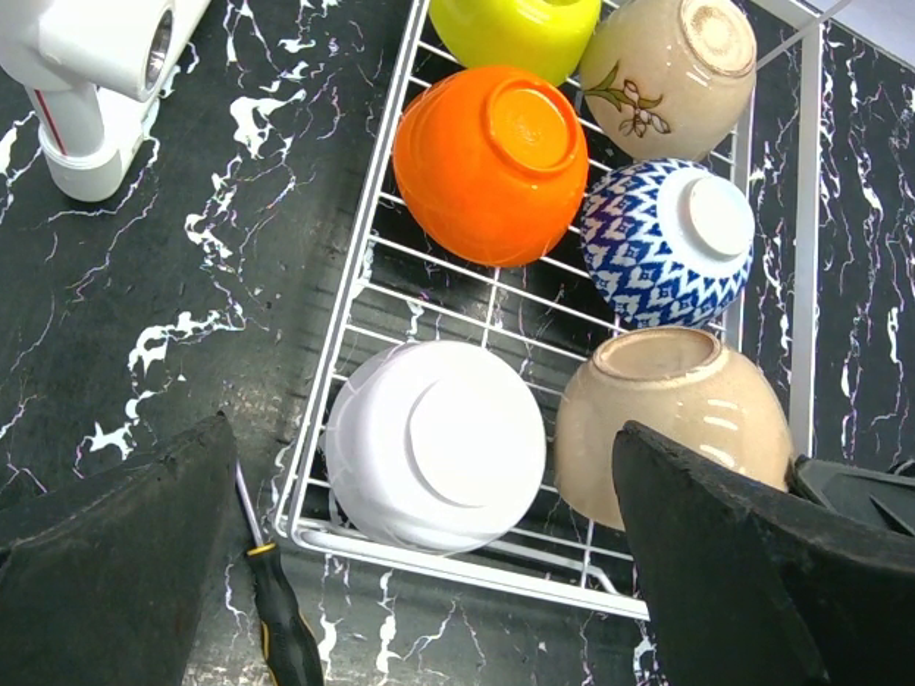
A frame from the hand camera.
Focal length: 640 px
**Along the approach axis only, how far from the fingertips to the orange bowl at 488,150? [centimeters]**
Roughly 20.0 cm ahead of the tips.

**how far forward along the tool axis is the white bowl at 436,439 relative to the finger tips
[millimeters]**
Approximately 66 mm.

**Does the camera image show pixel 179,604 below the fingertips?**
Yes.

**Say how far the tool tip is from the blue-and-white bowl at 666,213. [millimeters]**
approx 266 mm

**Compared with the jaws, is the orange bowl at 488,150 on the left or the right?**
Right, I think.

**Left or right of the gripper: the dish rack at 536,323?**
Right!

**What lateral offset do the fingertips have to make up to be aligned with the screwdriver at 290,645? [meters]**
About 0.066 m left.

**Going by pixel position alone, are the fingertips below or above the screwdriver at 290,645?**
In the 2D image, the fingertips are above the screwdriver at 290,645.

